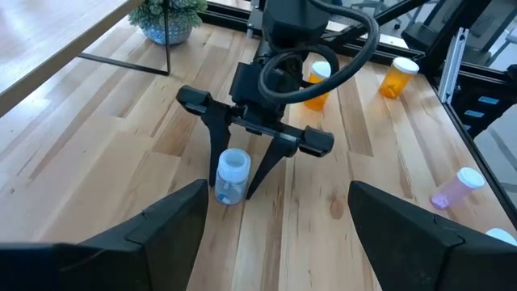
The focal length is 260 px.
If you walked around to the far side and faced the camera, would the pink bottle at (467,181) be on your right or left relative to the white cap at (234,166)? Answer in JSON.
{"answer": "left"}
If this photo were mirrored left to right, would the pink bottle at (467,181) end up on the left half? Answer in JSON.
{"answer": "yes"}
